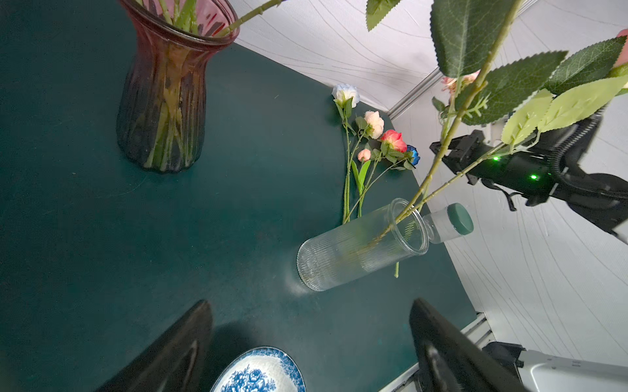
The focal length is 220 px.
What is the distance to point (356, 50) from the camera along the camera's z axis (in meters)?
0.637

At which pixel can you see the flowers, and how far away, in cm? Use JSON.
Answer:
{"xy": [394, 140], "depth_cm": 70.7}

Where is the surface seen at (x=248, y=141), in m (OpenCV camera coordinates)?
(-0.123, -0.088, 0.434)

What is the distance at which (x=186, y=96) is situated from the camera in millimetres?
245

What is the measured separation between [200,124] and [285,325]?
0.295 metres

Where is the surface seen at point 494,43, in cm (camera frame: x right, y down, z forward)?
(11.2, -8.4, 13.4)

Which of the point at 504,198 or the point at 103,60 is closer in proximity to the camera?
the point at 103,60

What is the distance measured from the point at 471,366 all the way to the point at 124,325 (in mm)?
314

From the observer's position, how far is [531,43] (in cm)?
62.0

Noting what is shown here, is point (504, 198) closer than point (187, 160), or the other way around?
point (187, 160)

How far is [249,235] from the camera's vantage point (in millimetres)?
355

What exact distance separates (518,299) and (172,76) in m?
0.896

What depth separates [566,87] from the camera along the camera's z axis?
0.656 feet

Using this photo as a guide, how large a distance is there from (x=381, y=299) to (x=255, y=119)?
0.443 metres

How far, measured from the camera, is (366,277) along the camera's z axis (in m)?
0.457

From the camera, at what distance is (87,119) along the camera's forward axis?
0.970ft

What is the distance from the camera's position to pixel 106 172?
0.927 ft
